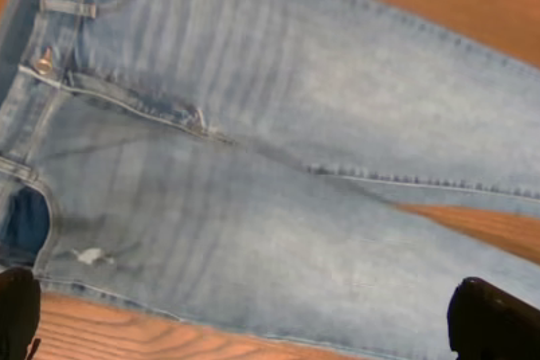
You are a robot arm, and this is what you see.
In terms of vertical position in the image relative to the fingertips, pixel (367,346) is further down.
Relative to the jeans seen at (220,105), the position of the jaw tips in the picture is lower.
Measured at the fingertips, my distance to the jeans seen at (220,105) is 15 in.
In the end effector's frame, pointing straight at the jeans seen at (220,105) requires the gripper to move down.
